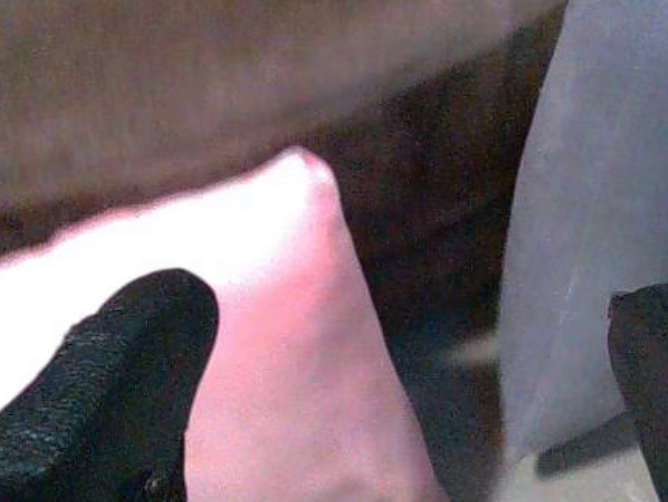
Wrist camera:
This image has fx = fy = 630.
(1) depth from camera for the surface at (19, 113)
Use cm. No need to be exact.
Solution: 33
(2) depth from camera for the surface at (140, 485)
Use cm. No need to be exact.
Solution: 7
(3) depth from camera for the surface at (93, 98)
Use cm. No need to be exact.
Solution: 32
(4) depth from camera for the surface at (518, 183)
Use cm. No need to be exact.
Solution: 40
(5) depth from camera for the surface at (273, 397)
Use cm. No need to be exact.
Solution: 33
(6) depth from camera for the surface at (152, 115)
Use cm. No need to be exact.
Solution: 32
